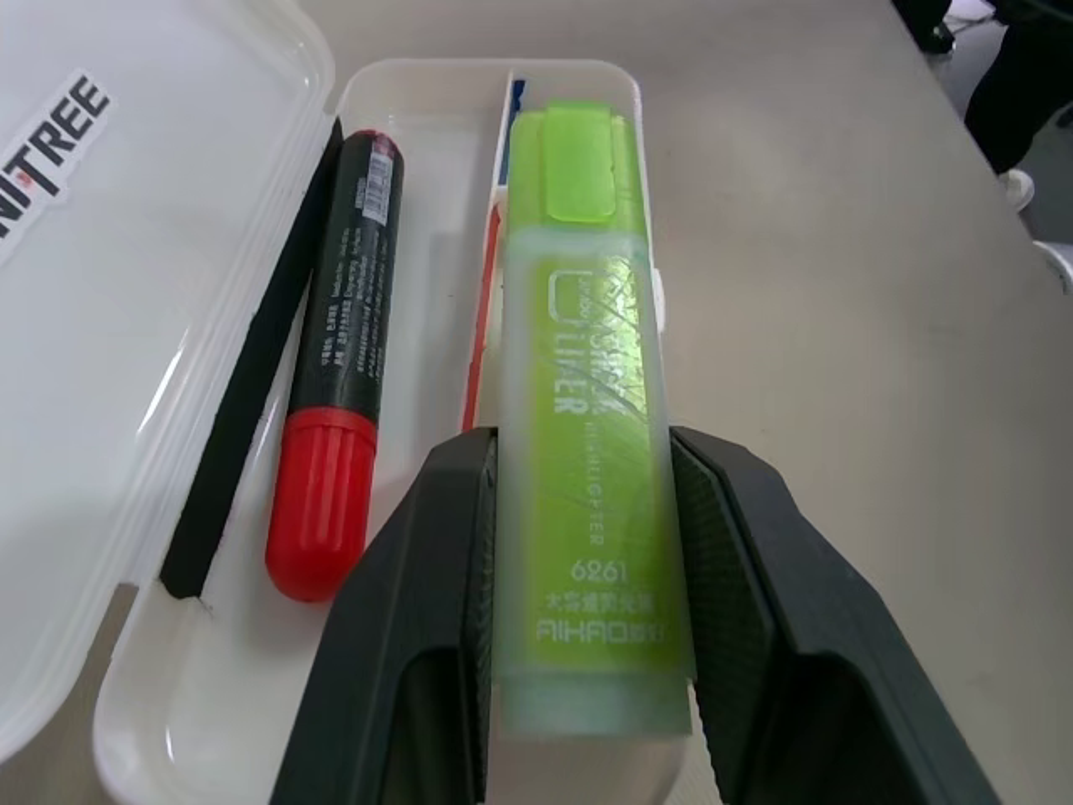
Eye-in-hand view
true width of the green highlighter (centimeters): 2
